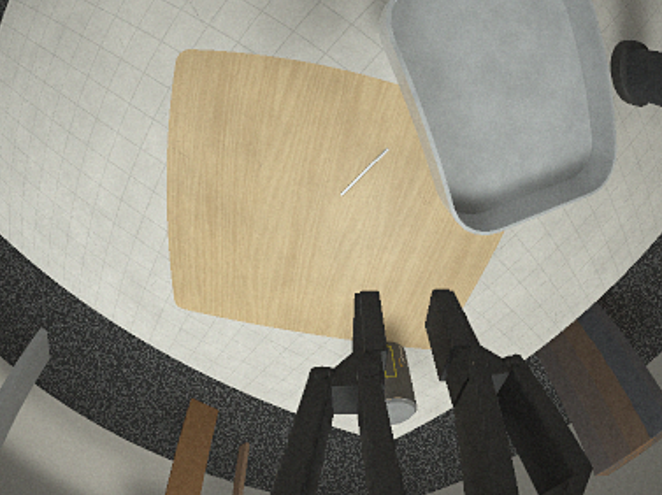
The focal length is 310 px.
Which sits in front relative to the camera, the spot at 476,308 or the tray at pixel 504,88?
the tray at pixel 504,88
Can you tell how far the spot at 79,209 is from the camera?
337 mm
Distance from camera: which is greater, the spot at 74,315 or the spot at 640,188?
the spot at 74,315
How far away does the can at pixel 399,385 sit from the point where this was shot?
375 mm
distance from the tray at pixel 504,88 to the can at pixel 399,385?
379 mm
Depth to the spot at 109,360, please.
2001 mm
